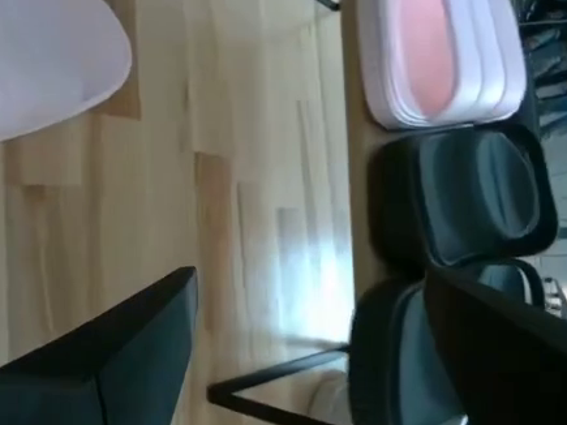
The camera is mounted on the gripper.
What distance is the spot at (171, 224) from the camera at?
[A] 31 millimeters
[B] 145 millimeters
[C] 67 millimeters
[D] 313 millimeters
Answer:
[D]
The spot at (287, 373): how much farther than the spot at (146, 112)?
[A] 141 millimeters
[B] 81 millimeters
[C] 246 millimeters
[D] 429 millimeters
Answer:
[B]
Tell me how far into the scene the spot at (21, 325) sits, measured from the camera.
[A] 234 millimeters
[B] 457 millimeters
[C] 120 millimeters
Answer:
[A]
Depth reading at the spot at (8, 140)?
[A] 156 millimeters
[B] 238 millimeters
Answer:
[B]
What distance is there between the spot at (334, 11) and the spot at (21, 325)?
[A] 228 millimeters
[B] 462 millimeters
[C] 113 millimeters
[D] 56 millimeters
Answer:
[B]
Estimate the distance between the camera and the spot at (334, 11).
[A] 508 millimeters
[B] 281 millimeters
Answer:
[A]
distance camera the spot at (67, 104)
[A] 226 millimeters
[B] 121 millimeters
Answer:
[A]
